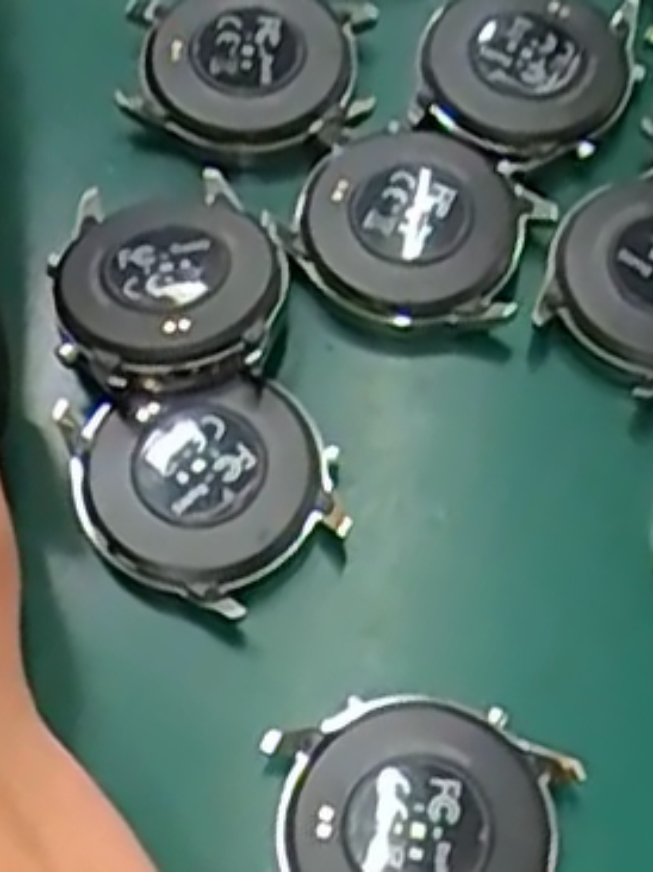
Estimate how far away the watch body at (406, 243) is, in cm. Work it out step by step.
Edges: (292, 219), (556, 219)
Physical span ≈ 5.4 cm
Span in pixels = 556 − 292 = 264 px
Focal length ≈ 1470 px
Depth = focal length × physical span ÷ span in pixels = 1470 × 5.4 ÷ 264 = 30.1 cm
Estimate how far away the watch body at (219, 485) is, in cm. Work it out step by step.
Edges: (74, 510), (346, 512)
Physical span ≈ 5.0 cm
Span in pixels = √((346 − 74)² + (512 − 510)²) = 272 px
Depth = focal length × physical span ÷ span in pixels = 1470 × 5.0 ÷ 272 = 27.0 cm
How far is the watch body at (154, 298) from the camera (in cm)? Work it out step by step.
Edges: (48, 274), (289, 274)
Physical span ≈ 4.7 cm
Span in pixels = 289 − 48 = 241 px
Depth = focal length × physical span ÷ span in pixels = 1470 × 4.7 ÷ 241 = 28.7 cm
